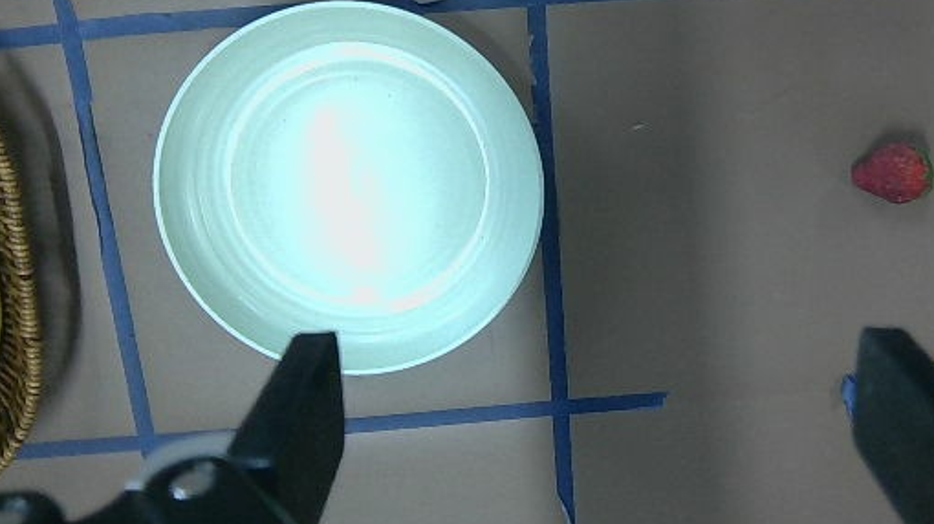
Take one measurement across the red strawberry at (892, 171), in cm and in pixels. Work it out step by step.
Actual size ≈ 3.1 cm
Edge pixels: (892, 143), (892, 202)
Size in the image = 202 - 143 = 59 px
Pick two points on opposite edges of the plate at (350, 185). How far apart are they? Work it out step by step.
Actual size ≈ 19.8 cm
Edge pixels: (157, 142), (539, 228)
Size in the image = sqrt((539 - 157)^2 + (228 - 142)^2) = 392 px
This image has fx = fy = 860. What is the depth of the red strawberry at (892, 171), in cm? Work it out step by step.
Distance from the camera = focal length * actual size / size in the image = 860 * 3.1 / 59 = 45.2 cm
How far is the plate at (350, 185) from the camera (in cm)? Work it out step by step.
Distance from the camera = focal length * actual size / size in the image = 860 * 19.8 / 392 = 43.4 cm
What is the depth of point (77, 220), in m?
0.458
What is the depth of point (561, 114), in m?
0.456
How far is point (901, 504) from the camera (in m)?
0.127
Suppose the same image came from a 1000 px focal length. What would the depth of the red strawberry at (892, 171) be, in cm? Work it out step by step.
Distance from the camera = focal length * actual size / size in the image = 1000 * 3.1 / 59 = 52.5 cm
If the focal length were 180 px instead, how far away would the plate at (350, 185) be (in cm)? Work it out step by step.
Distance from the camera = focal length * actual size / size in the image = 180 * 19.8 / 392 = 9.1 cm
